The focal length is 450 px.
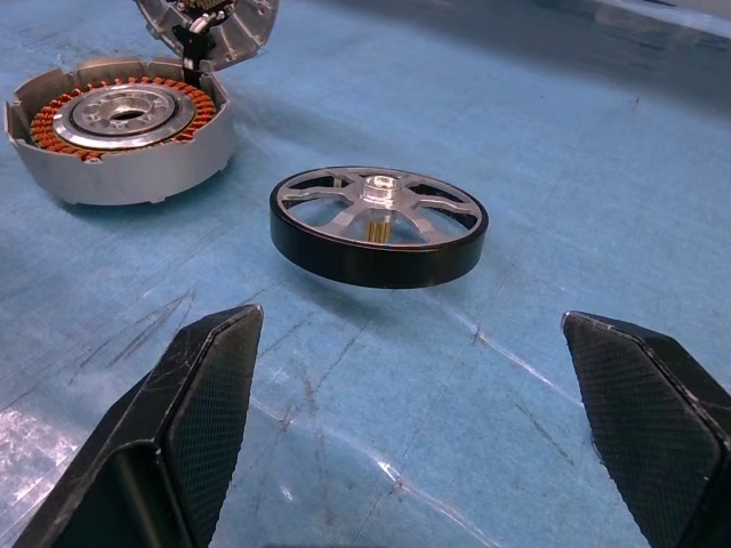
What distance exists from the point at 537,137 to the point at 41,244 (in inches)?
10.40

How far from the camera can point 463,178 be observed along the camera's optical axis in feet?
0.78

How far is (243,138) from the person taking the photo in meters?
0.24

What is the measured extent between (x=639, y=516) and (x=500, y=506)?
0.201 ft

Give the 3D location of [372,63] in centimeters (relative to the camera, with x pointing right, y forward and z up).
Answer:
(0.9, 31.9, 15.2)

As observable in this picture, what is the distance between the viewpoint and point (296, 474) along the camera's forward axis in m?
0.13

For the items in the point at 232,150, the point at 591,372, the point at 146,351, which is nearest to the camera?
the point at 591,372

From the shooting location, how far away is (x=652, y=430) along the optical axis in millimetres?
72

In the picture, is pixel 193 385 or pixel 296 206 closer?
pixel 193 385

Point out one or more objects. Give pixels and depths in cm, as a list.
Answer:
- spoked rotor [377,225]: 16.6 cm

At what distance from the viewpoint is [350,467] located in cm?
13.4

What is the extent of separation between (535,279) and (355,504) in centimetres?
11.8

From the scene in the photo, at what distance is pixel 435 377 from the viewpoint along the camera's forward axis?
0.16m

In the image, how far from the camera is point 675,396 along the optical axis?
0.07m

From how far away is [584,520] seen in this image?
0.418 ft

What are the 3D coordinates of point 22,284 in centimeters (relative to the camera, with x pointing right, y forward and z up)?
(-12.9, 17.0, -0.3)

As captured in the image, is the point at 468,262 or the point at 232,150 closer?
the point at 468,262

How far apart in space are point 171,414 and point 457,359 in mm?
117
